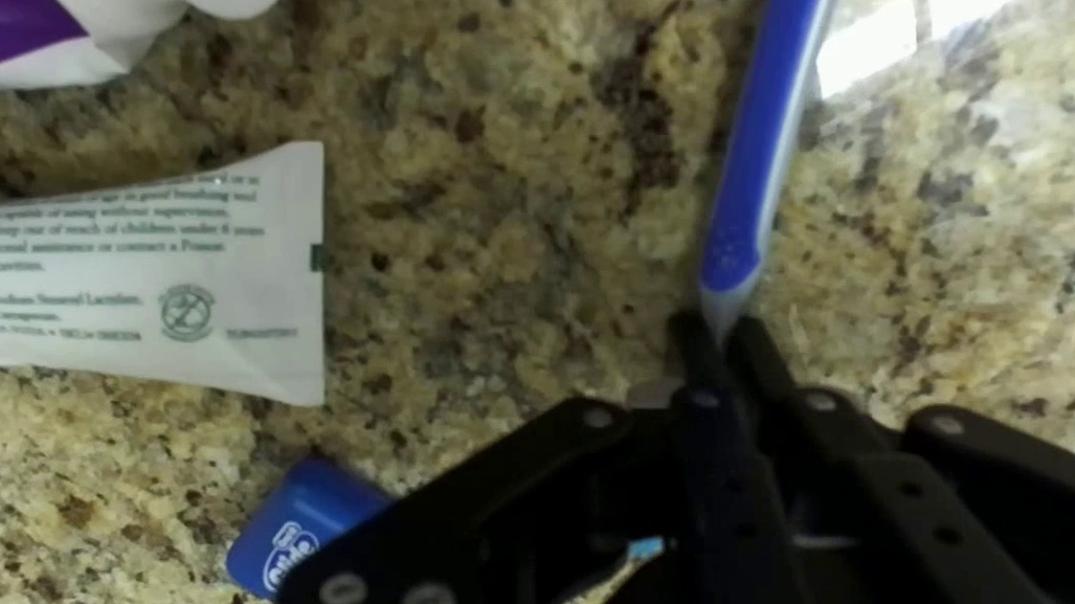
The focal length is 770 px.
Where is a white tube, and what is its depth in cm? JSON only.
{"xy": [128, 283], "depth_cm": 14.2}
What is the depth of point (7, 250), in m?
0.142
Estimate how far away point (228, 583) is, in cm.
21.8
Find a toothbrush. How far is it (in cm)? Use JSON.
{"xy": [779, 109], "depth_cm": 14.2}
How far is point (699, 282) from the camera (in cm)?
16.2
